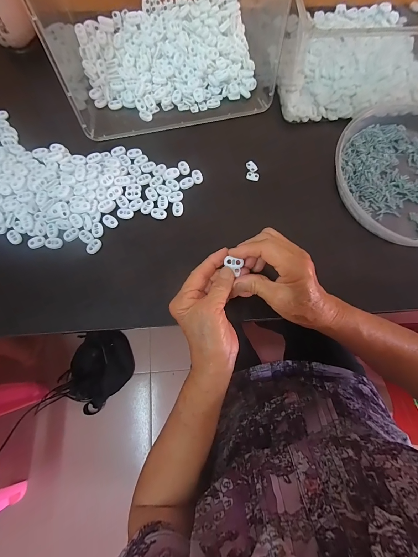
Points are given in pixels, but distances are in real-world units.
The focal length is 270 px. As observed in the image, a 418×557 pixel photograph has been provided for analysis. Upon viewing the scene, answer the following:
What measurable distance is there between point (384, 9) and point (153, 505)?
87.9 centimetres

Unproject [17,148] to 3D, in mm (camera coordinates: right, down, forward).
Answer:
(-286, -196, 404)

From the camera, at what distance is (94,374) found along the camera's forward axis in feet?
3.305

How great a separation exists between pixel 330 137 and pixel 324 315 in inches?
12.28

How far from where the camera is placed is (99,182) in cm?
38.7

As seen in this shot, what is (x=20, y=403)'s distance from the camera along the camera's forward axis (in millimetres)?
923

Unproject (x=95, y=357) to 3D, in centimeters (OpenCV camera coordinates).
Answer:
(-42.5, 29.6, 101.3)

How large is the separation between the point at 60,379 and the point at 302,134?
3.553 feet

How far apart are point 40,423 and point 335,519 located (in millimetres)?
1113

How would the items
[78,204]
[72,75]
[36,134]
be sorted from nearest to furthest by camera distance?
[78,204], [72,75], [36,134]

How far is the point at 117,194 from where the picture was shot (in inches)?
15.32

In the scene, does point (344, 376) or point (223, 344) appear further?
point (344, 376)

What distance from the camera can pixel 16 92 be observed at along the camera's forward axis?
55.4 cm

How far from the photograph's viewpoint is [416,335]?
307mm

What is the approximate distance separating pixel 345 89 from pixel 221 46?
0.689ft

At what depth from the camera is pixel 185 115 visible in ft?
1.437

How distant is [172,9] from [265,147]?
24.8 centimetres

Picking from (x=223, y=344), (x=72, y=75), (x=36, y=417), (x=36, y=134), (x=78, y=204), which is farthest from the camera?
(x=36, y=417)

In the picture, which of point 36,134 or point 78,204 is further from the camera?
point 36,134

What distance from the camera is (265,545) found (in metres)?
0.205

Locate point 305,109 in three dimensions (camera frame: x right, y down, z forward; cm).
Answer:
(15.3, -26.7, 42.7)

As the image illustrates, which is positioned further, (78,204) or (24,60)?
(24,60)

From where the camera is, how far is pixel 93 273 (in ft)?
1.212
